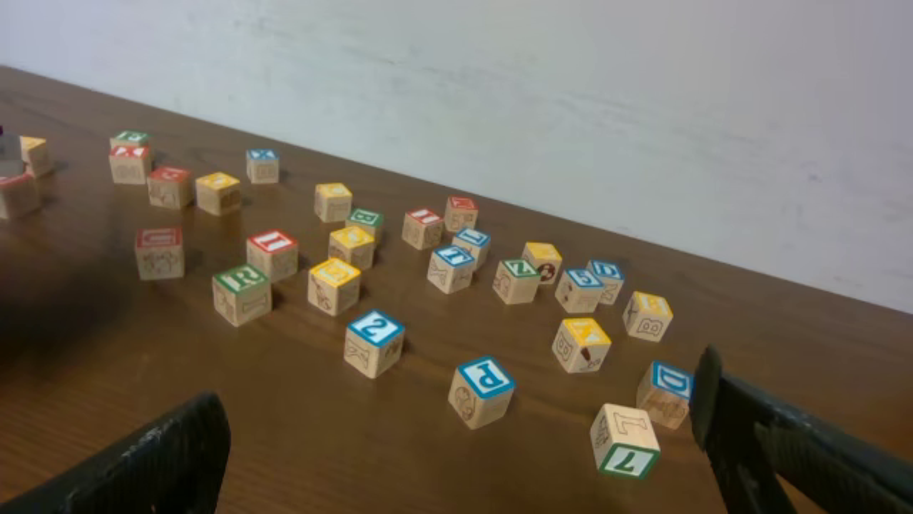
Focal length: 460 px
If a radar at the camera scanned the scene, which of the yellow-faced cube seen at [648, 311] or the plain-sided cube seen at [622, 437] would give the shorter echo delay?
the plain-sided cube
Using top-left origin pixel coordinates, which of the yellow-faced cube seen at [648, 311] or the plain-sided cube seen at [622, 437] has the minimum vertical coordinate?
the yellow-faced cube
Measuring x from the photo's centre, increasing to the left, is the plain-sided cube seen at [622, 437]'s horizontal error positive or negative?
negative
